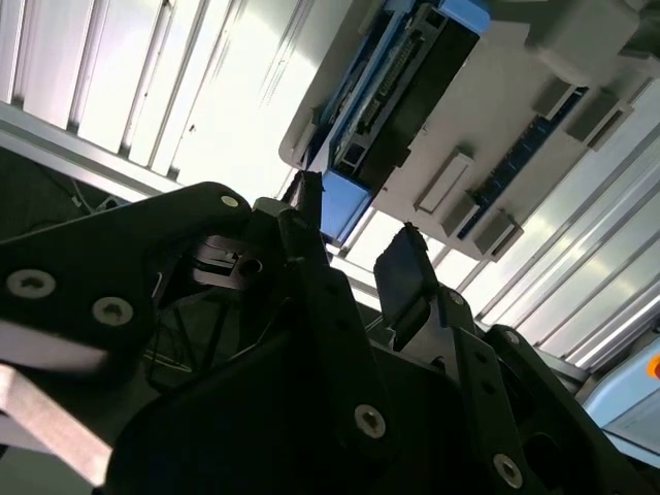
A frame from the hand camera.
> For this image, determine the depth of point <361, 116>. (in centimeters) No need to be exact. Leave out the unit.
16
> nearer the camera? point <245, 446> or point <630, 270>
point <245, 446>
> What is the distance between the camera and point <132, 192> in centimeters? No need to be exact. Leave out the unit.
34
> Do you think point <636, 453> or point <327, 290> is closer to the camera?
point <327, 290>
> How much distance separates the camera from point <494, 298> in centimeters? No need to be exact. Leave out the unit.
40
